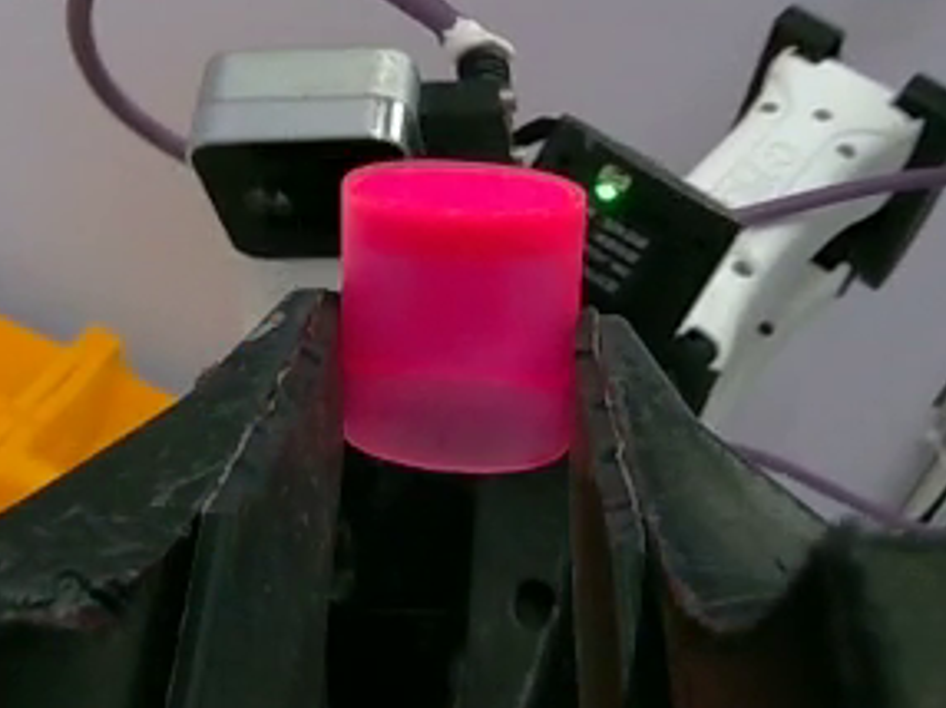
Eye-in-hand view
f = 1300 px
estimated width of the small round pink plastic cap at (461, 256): 2.5 cm
